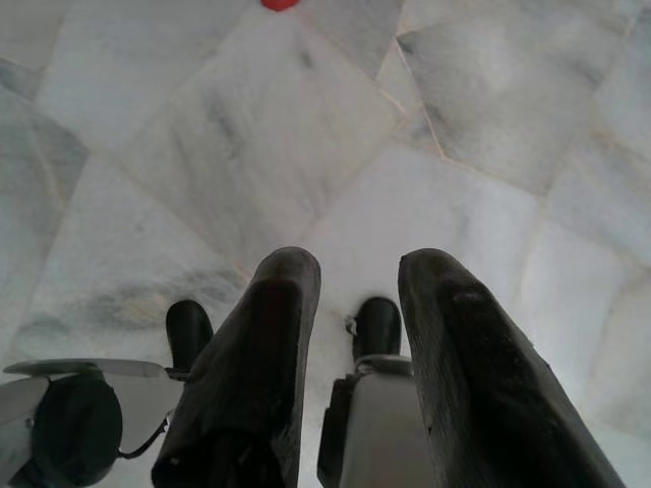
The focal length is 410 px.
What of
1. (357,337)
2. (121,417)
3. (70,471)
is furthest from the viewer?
(357,337)

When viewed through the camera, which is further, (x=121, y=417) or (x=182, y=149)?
(x=182, y=149)

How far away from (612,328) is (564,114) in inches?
13.36

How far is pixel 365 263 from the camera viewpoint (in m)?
0.644

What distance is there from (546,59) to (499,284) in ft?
1.182

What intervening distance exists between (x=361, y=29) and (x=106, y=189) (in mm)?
487

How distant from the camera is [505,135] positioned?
63.9 cm

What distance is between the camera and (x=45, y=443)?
0.291m

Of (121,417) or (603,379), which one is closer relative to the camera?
(121,417)

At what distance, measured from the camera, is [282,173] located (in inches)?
25.85

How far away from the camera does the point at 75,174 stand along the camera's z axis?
0.675 meters

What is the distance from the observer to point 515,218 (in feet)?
2.085

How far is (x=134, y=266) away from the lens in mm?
666

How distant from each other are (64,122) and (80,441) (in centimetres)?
55.8

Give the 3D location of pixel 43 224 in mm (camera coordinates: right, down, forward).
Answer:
(-463, -25, 677)

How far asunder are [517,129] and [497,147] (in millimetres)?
42

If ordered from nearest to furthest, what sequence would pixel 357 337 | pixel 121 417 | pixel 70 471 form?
pixel 70 471
pixel 121 417
pixel 357 337

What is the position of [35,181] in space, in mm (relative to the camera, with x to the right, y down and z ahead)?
(-478, -95, 679)

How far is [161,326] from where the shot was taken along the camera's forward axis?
2.172 ft

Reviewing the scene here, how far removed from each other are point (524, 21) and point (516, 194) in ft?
0.901

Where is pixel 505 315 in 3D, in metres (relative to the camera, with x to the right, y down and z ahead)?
(0.030, 0.013, 0.069)

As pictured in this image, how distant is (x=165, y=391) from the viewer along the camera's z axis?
44.5cm

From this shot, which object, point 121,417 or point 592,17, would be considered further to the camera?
point 592,17
